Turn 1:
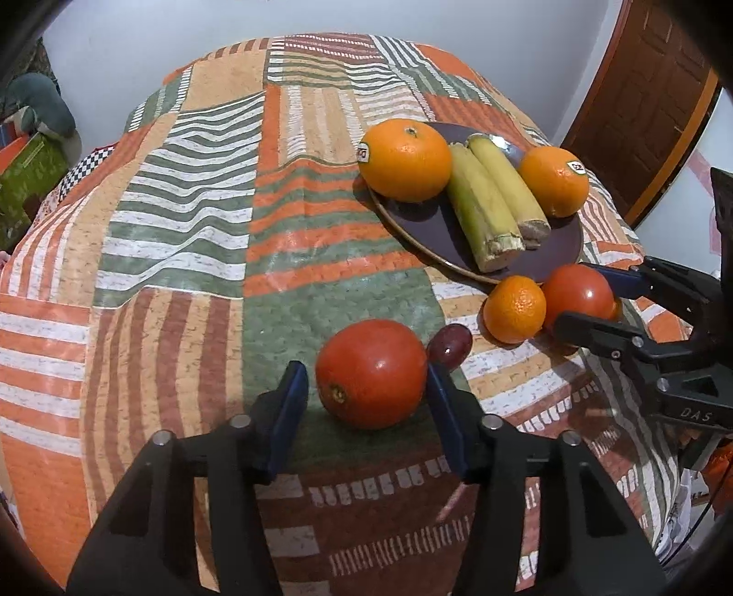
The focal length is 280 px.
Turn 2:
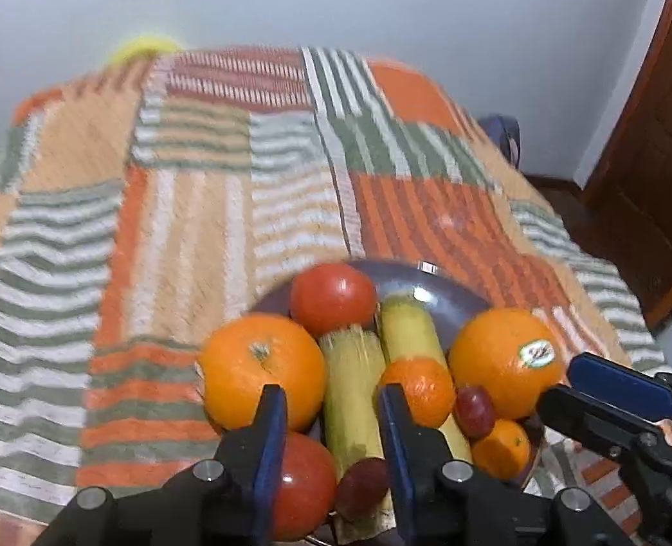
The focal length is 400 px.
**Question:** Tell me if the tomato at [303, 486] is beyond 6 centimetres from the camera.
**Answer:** yep

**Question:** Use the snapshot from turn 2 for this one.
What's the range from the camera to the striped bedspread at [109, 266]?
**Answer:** Somewhere near 26.1 centimetres.

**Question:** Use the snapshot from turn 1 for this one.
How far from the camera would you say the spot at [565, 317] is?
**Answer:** 11.8 centimetres or so.

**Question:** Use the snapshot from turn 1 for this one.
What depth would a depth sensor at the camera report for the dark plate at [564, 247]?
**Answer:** 18.2 centimetres from the camera.

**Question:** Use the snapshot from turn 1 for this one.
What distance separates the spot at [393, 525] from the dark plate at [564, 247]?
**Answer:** The distance is about 21.9 centimetres.

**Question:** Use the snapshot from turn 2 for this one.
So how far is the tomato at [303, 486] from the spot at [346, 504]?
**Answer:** My estimate is 2.1 centimetres.

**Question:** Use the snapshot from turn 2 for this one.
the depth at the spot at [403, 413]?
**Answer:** Maybe 9.9 centimetres.

